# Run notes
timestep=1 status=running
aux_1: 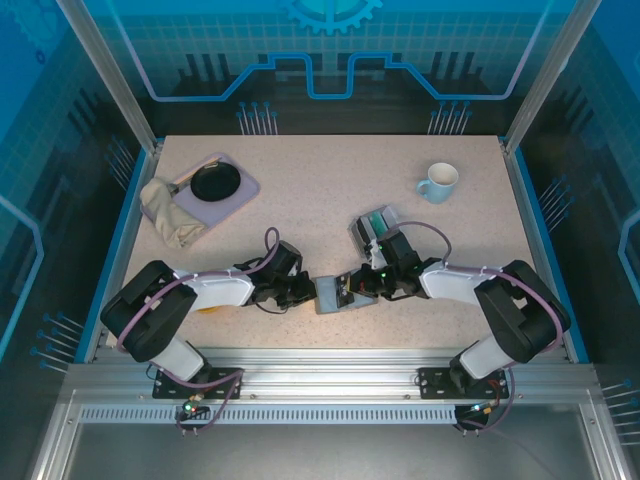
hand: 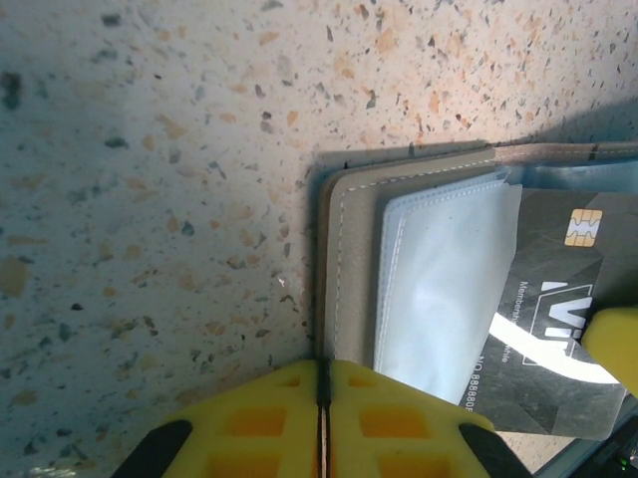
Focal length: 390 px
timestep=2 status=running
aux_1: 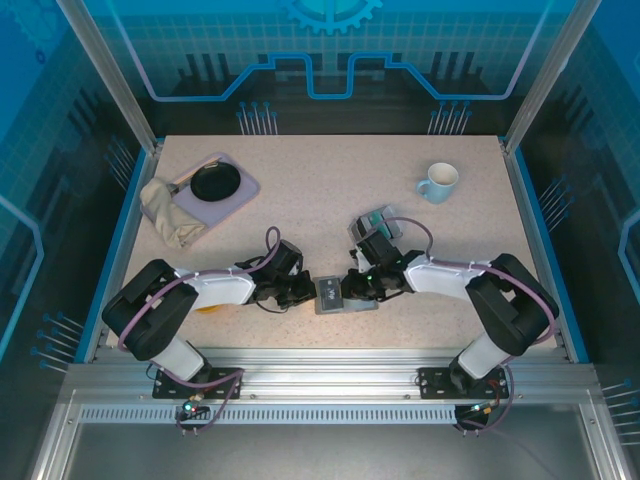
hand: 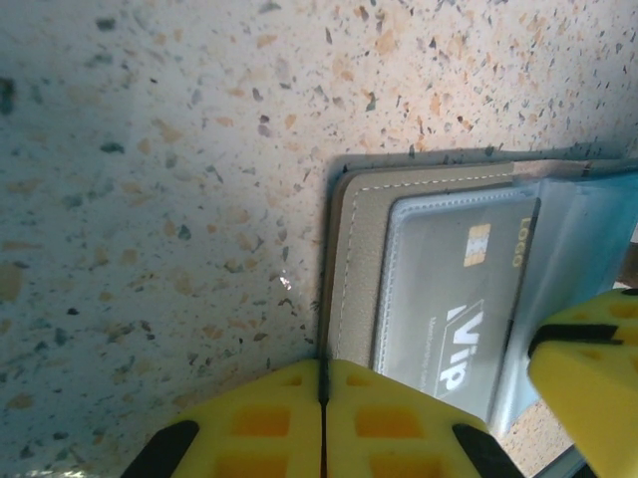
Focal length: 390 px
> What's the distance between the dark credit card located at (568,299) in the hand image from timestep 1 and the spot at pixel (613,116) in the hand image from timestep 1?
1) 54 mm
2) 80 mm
2)
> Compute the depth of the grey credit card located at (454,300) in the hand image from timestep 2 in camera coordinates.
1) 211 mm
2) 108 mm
2)
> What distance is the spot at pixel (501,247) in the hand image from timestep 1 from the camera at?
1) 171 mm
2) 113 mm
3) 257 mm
2)
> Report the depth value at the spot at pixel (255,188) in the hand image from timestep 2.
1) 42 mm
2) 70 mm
2)
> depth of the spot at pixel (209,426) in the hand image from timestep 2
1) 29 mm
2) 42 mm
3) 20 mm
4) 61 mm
4)
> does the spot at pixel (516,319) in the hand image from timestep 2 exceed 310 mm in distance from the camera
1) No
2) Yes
1)
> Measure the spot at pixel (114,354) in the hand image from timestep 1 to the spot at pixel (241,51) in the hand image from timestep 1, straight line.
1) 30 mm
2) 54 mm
2)
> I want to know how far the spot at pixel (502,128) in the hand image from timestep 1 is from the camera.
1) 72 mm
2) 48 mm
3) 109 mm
3)
